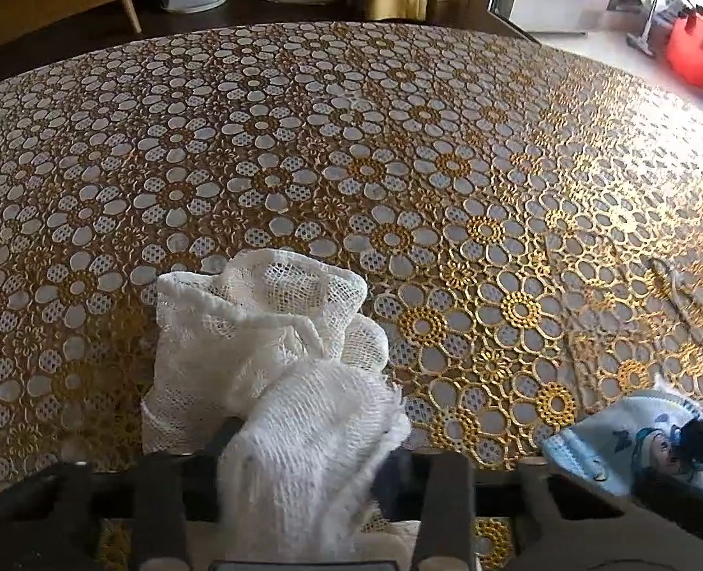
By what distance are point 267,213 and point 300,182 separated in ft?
0.086

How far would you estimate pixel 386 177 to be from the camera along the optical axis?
24.7cm

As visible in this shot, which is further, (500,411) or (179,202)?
(179,202)

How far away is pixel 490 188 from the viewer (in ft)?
0.827

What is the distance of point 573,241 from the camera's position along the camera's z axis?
0.240 meters

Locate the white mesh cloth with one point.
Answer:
(270, 336)

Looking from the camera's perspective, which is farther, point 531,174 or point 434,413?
point 531,174

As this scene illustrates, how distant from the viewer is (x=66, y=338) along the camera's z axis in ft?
0.589

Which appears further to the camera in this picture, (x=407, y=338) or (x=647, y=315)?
(x=647, y=315)

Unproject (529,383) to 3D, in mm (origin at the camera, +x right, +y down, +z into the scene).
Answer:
(77, 41, 192)

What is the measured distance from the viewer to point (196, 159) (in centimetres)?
24.3

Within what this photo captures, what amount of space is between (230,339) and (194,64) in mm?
236

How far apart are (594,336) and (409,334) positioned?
0.094 metres

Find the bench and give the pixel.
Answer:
(372,144)

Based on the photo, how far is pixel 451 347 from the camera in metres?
0.197

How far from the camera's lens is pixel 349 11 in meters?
1.336

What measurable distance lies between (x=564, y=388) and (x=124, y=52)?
0.363 meters

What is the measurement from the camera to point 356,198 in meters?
0.237

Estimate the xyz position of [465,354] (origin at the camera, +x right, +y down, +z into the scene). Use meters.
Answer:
(0.048, 0.028, 0.196)
